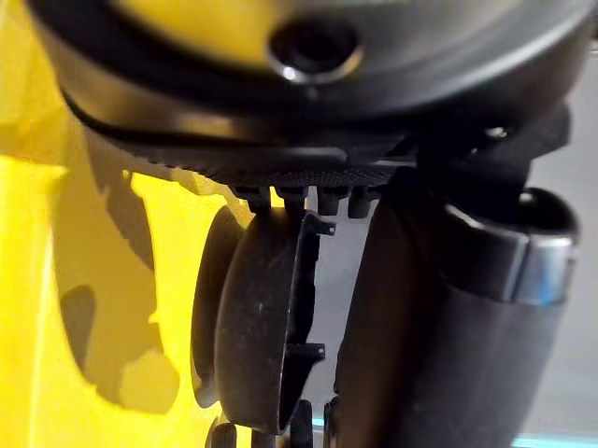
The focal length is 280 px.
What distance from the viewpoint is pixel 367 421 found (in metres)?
0.06

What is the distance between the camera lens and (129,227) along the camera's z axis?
0.313ft

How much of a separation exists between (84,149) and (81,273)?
35 mm

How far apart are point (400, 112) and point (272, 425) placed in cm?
14.3

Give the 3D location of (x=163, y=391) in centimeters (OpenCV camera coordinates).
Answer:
(-6.3, 6.5, 11.9)

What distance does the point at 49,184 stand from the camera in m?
0.07

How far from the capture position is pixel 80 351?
0.08 m

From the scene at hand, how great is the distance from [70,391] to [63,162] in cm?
6.3

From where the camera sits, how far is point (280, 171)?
66 millimetres

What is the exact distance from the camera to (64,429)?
7.5 cm

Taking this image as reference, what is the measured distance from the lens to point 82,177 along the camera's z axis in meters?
0.08

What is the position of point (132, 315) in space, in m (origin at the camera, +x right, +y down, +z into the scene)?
(-0.064, 0.027, 0.099)

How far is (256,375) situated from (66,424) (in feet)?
0.23

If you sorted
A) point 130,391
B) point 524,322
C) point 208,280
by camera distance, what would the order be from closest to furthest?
1. point 524,322
2. point 130,391
3. point 208,280

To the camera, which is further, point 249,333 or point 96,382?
point 249,333

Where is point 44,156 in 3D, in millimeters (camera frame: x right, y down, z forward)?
(-65, -20, 67)

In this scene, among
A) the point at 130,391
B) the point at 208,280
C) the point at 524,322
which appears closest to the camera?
the point at 524,322

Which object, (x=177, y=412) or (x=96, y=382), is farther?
(x=177, y=412)

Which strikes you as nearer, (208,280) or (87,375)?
(87,375)

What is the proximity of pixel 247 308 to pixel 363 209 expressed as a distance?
7.2 cm

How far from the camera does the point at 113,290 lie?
0.09 m

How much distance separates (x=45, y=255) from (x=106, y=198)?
2.4 centimetres

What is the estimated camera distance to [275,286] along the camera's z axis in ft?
0.43
